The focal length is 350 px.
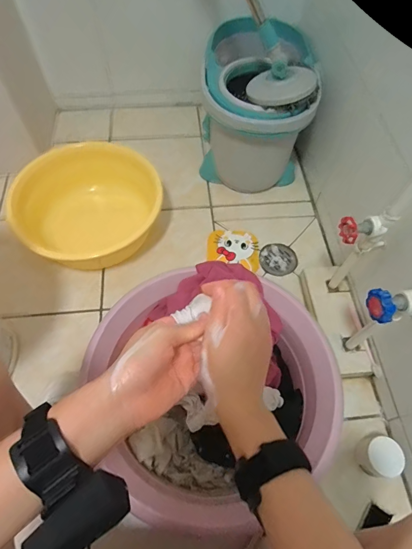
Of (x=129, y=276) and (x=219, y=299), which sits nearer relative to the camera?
(x=219, y=299)

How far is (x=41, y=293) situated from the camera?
0.916 m

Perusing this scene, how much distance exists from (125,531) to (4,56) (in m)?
1.663

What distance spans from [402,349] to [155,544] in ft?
2.014

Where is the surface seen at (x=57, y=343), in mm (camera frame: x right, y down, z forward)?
(-349, 163, 822)

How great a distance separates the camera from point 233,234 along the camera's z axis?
1.008 meters

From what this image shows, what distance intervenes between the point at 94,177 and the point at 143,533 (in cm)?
86.2

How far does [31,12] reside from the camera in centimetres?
106.3

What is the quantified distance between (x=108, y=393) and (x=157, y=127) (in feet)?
3.933

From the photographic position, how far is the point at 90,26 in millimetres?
1138

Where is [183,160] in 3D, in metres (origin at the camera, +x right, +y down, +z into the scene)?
(-0.075, -0.381, 1.168)

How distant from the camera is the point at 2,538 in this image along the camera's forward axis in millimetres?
248

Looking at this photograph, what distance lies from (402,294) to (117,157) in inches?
31.84

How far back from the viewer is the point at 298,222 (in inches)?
40.94

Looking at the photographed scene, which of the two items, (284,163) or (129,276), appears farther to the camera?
(284,163)

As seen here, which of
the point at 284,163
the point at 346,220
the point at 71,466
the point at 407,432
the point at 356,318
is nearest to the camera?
the point at 71,466

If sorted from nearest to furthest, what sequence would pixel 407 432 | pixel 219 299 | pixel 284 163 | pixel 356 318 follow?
pixel 219 299 → pixel 407 432 → pixel 356 318 → pixel 284 163

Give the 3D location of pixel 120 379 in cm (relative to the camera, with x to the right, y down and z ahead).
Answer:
(-6.8, 8.3, 27.7)

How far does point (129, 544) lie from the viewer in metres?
0.654

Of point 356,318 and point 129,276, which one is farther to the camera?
point 129,276

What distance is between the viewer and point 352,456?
2.356ft

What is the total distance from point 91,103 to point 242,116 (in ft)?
2.171

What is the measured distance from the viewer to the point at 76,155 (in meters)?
0.943
